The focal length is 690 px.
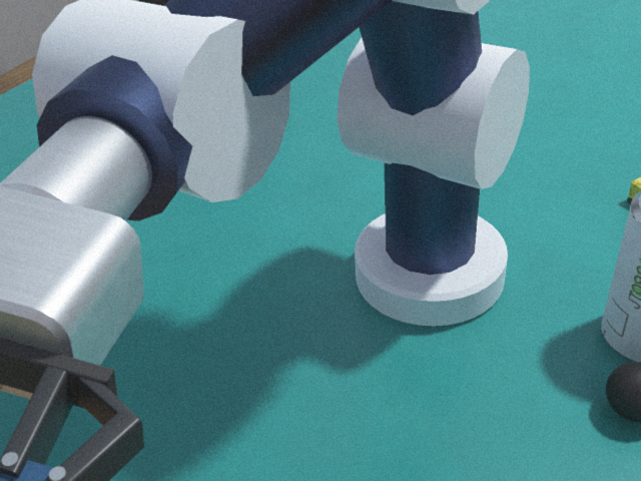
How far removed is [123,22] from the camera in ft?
1.161

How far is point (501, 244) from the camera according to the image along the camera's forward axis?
57.0 cm

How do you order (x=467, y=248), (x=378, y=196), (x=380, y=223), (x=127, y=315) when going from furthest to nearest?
(x=378, y=196)
(x=380, y=223)
(x=467, y=248)
(x=127, y=315)

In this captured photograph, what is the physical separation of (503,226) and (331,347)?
0.216 m

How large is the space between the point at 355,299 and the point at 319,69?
465 millimetres

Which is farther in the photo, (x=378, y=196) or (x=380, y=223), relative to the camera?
(x=378, y=196)

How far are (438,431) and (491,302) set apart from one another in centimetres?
12.8

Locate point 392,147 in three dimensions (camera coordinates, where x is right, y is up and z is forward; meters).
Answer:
(0.050, 0.065, 0.480)

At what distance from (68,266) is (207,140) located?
12.8 cm

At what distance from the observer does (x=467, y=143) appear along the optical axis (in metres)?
0.441

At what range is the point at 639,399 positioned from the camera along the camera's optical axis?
0.443 m

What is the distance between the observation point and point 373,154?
504mm

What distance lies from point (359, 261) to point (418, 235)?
0.210ft

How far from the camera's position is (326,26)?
36.1 centimetres

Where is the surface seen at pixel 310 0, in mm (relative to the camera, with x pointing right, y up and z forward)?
(-5, 122, 349)

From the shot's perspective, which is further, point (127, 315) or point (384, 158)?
point (384, 158)

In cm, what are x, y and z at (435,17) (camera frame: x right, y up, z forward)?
(6.5, 12.7, 39.1)

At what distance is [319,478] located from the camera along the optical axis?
1.480ft

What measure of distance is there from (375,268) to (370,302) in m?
0.031

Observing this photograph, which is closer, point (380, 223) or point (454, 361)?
point (454, 361)

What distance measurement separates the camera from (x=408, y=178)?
49.9cm

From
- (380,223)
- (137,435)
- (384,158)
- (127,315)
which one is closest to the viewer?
(137,435)

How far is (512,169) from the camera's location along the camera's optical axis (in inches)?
28.29
